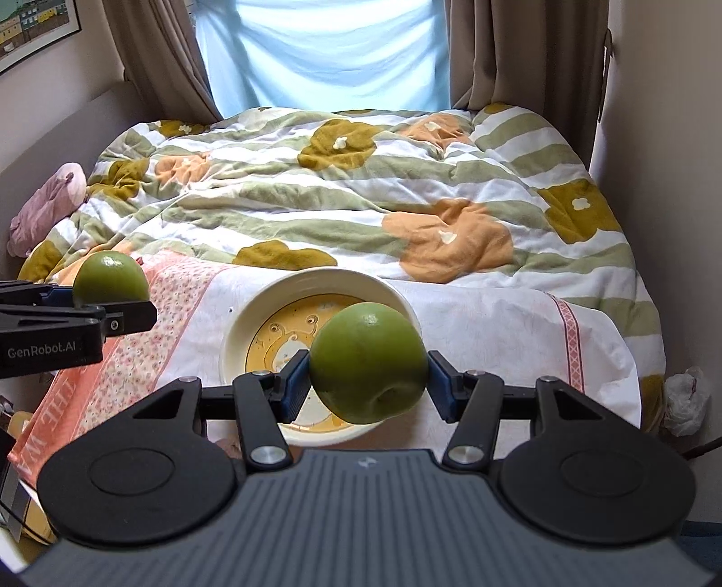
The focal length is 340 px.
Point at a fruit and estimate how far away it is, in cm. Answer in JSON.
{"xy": [369, 363], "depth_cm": 11.5}
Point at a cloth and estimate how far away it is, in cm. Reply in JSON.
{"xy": [535, 56], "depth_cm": 85.4}
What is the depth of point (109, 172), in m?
1.004
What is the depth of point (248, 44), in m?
1.232
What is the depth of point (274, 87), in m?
1.386
